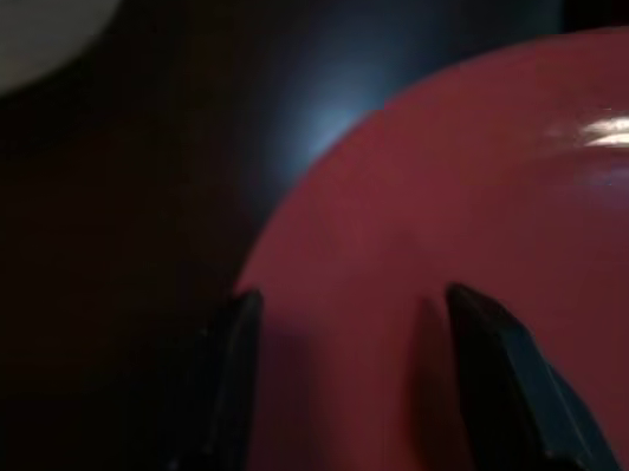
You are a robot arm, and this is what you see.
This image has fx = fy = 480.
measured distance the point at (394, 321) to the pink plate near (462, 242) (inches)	1.1
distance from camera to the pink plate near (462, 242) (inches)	4.6
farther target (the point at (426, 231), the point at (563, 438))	point at (426, 231)
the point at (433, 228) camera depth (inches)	4.7
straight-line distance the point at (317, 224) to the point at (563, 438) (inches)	2.6
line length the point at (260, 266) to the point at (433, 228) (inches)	1.7
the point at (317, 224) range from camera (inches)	4.5
